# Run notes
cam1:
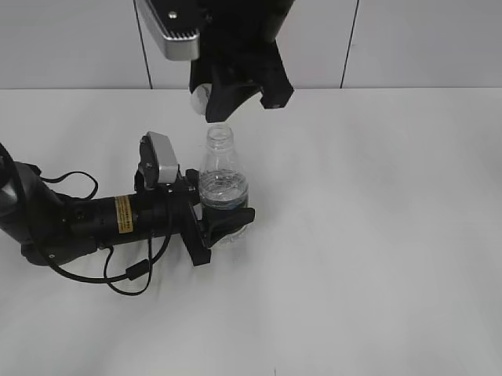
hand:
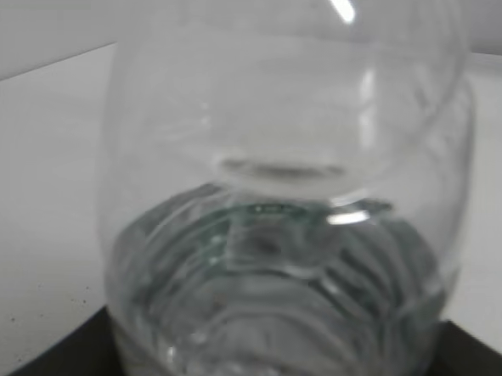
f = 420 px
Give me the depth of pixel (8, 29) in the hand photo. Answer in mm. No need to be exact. Estimated at 379 mm.
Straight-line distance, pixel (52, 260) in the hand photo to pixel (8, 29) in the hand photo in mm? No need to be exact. Estimated: 286 mm.
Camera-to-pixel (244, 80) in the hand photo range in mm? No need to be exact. I'd say 352 mm.
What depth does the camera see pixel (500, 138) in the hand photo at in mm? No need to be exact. It's roughly 316 mm from the lens.
